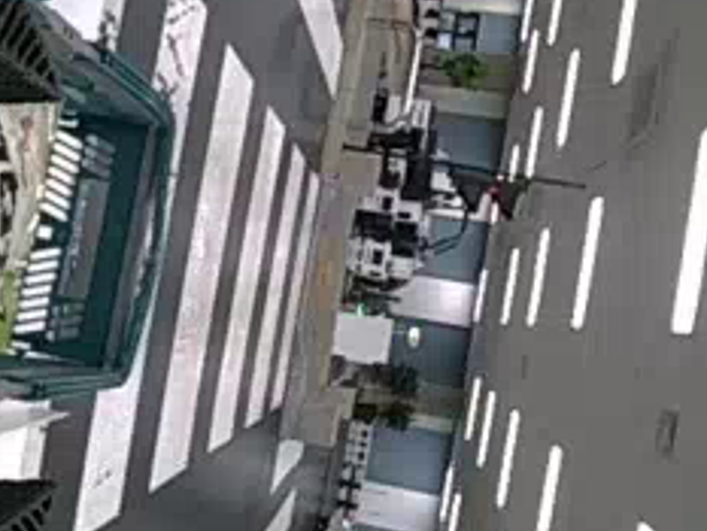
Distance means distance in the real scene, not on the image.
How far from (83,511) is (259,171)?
7.903ft

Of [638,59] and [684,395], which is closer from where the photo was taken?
[684,395]

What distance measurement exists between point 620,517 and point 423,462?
35.619 feet

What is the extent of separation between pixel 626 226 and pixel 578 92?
336.7 centimetres

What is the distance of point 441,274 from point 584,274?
345.11 inches

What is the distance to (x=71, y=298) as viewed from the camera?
471 mm

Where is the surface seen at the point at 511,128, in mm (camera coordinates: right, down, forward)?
(3215, -2799, 13925)

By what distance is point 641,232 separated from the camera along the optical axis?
204.74 inches

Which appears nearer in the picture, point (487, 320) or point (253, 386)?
point (253, 386)

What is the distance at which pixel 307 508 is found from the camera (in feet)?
33.996

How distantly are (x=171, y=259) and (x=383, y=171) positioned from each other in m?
6.620

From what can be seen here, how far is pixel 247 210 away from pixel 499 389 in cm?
716.3

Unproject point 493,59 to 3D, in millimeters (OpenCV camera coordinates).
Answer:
(3102, -4630, 15222)

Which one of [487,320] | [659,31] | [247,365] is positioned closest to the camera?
[247,365]

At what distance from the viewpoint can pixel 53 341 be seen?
0.462 m

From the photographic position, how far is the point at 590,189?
6.957 metres

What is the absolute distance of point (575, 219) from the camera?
24.358 ft

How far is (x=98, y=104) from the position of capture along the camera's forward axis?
444 millimetres

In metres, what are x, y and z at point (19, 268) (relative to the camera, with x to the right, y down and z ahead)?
(-0.214, 0.002, 0.407)

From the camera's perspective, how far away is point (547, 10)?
12202 millimetres

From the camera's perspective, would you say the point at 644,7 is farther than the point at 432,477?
No

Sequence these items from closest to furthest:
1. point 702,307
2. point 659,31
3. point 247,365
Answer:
point 702,307 → point 247,365 → point 659,31

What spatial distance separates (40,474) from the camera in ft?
6.839
